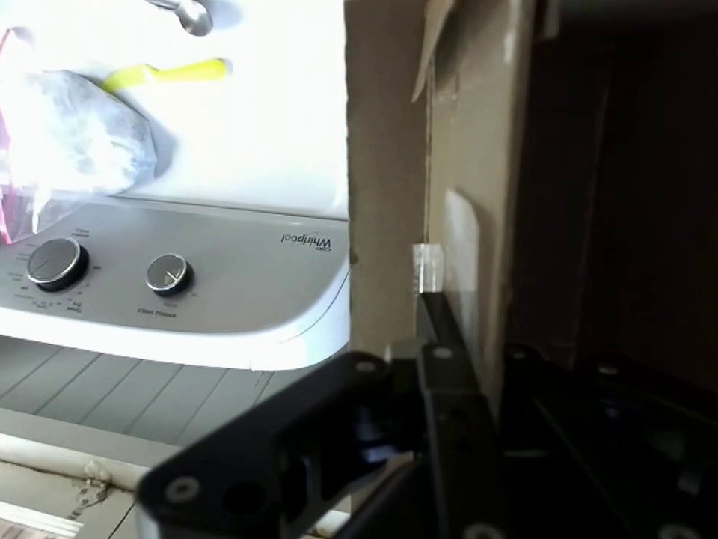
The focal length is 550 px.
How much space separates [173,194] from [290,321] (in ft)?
0.85

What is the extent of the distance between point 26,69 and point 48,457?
534mm

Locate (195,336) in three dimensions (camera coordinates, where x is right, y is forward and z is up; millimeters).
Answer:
(-182, 606, -75)

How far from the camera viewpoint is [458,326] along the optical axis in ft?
0.47

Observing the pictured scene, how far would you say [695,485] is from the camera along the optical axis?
10.5cm

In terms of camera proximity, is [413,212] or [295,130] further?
[295,130]

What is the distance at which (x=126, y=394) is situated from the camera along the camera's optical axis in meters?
0.94

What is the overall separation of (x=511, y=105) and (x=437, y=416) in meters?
0.06

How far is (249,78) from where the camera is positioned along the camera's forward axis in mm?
626

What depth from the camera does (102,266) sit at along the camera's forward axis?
0.67 meters

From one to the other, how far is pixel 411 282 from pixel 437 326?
0.06m

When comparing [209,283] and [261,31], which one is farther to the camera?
[209,283]

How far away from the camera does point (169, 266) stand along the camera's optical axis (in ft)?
2.12

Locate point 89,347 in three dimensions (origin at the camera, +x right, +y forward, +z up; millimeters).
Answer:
(-320, 643, -93)

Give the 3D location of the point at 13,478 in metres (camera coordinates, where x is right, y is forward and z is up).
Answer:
(-0.501, 0.780, -0.303)

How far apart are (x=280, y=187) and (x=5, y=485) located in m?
0.58

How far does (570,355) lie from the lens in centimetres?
22.8

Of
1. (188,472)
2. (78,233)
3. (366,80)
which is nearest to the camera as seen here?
(188,472)

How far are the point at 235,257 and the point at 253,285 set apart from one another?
0.160 ft

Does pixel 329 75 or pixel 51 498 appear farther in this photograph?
pixel 51 498

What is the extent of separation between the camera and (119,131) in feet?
2.21

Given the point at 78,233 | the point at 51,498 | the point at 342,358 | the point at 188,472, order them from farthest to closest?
1. the point at 51,498
2. the point at 78,233
3. the point at 342,358
4. the point at 188,472

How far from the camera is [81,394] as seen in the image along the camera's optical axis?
926mm
